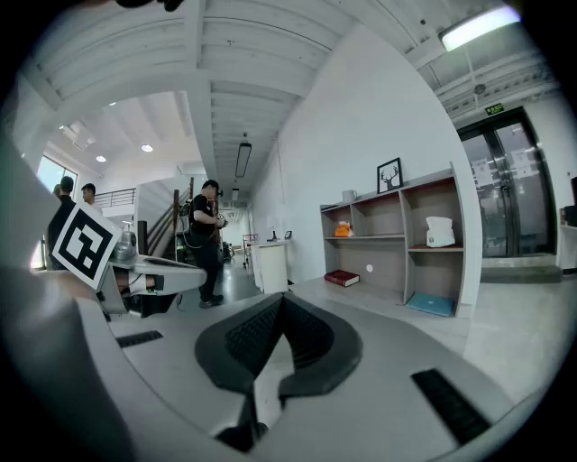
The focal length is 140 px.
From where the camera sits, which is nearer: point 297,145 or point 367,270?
point 367,270

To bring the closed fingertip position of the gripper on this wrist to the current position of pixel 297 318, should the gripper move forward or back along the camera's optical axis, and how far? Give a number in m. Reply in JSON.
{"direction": "back", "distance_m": 0.018}

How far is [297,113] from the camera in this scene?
4.948 feet

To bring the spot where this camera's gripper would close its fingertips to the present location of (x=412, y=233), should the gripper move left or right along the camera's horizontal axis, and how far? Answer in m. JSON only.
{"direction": "right", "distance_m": 0.633}

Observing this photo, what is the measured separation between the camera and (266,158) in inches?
114.01

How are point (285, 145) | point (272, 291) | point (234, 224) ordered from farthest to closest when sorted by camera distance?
point (234, 224)
point (285, 145)
point (272, 291)

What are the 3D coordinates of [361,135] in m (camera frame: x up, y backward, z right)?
(0.643, -0.775, 0.518)

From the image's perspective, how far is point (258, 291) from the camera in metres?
2.101

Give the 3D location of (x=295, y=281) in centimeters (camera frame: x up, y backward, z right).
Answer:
(-78.0, -191.7, 12.4)

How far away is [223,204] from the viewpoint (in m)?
4.557

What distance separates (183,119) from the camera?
212.6 cm

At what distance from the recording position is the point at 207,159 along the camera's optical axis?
7.938 ft

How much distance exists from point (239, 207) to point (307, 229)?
149.34 inches

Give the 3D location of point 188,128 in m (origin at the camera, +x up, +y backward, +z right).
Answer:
(2.423, -2.453, -2.387)

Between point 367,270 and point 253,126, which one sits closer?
point 367,270

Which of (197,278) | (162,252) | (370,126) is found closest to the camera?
(197,278)

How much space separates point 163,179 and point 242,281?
3897 mm

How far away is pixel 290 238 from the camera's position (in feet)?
6.493

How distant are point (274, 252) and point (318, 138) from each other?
50.07 inches

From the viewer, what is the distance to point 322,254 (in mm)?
1308

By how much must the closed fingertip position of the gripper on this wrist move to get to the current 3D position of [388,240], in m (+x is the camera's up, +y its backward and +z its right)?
(-0.021, -0.586, 0.603)

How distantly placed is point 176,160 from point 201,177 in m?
2.382

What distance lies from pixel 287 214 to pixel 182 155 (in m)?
4.160

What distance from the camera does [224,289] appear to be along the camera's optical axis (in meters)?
2.224

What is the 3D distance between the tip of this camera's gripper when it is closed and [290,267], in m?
2.024

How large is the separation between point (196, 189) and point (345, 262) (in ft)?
23.351

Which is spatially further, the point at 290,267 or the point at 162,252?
the point at 162,252
